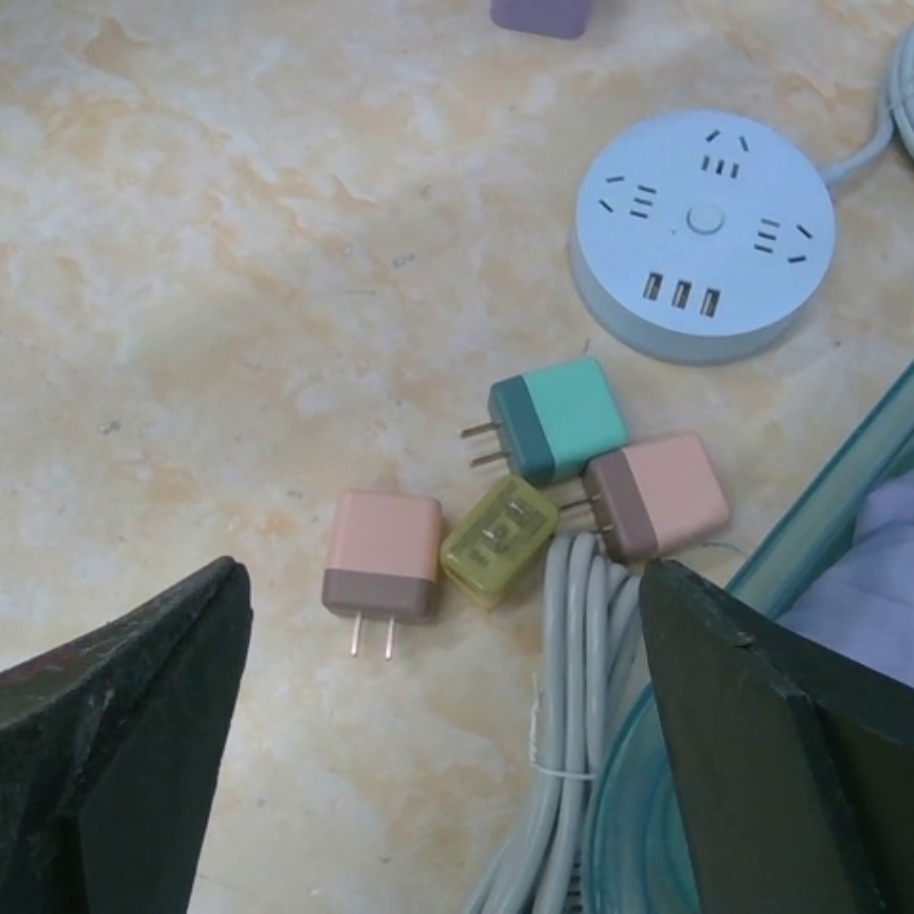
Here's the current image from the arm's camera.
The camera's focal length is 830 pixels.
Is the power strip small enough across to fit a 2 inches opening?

no

